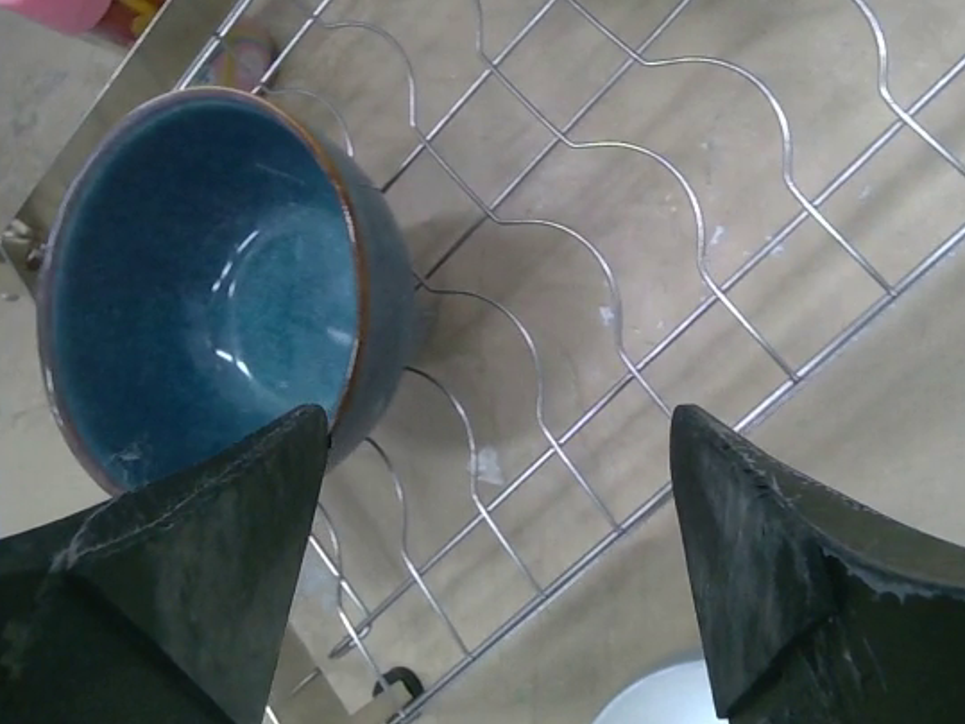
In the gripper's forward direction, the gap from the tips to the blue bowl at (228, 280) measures 11.8 centimetres.
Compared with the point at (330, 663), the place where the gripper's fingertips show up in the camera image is higher.
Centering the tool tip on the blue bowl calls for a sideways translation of 11.7 centimetres left.
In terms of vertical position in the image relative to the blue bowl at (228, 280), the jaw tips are further down.
